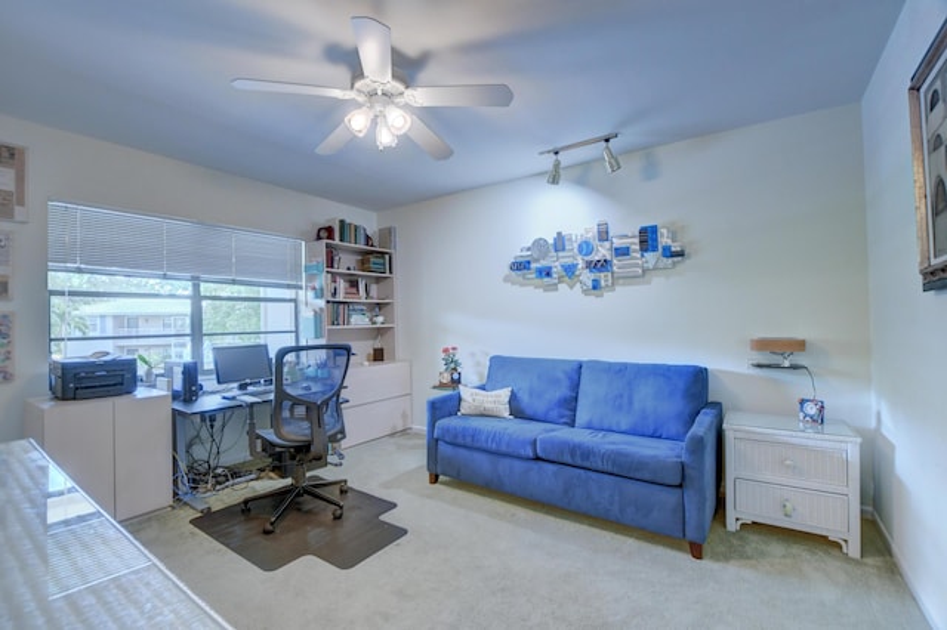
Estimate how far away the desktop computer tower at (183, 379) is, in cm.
312.1
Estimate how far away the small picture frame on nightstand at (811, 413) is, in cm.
245.3
